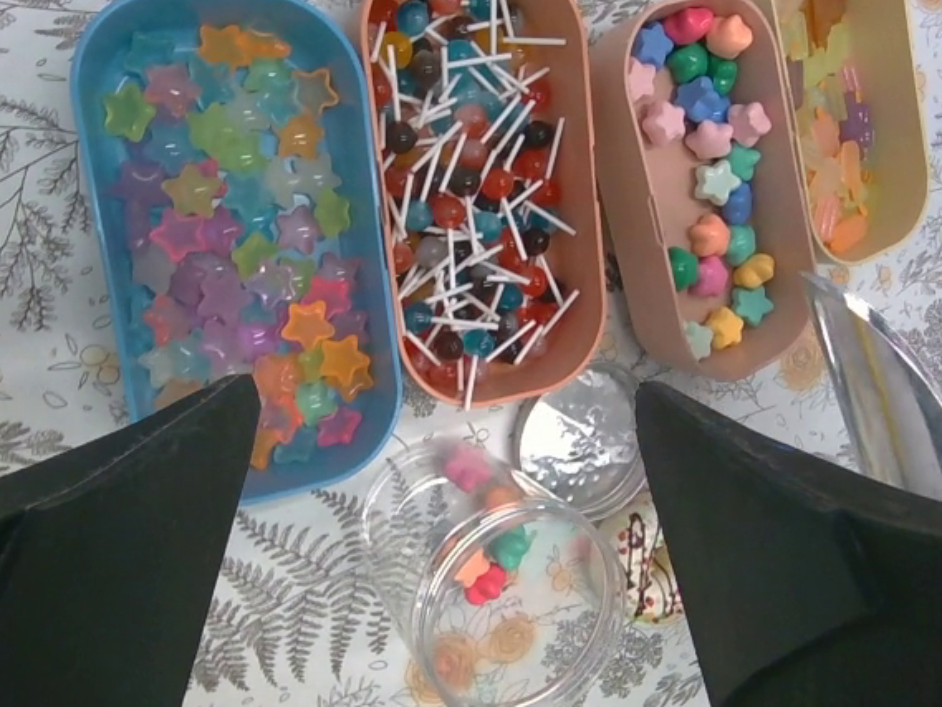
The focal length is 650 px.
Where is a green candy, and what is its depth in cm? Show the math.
Position in the image: (689, 60)
Opposite edges: (671, 71), (708, 52)
Apparent span = √((708 − 671)² + (71 − 52)²) = 42 px
Actual span ≈ 2.1 cm
Distance from the camera = focal length × actual span ÷ apparent span = 650 × 2.1 ÷ 42 = 32.5 cm
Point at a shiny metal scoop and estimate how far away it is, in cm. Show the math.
Position in the image: (914, 446)
Opposite edges: (847, 422), (925, 369)
Apparent span = √((925 − 847)² + (422 − 369)²) = 94 px
Actual span ≈ 3.4 cm
Distance from the camera = focal length × actual span ÷ apparent span = 650 × 3.4 ÷ 94 = 23.5 cm
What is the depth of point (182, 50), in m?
0.25
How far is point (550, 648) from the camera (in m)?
0.36
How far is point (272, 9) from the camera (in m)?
0.24
